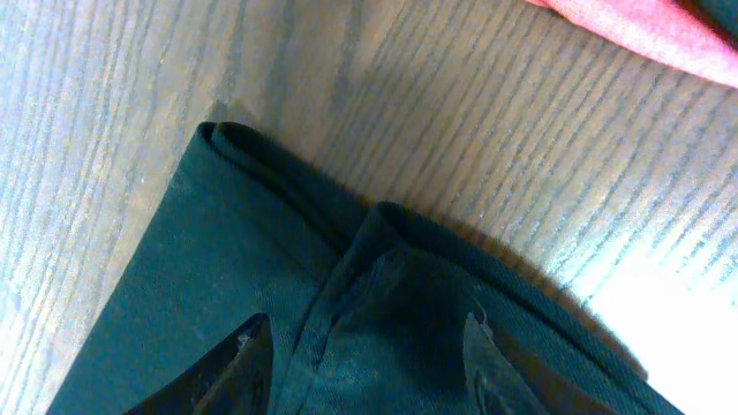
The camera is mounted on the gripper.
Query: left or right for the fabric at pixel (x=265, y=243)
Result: Left.
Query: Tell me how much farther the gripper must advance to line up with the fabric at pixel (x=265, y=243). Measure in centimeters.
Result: Approx. 4.5 cm.
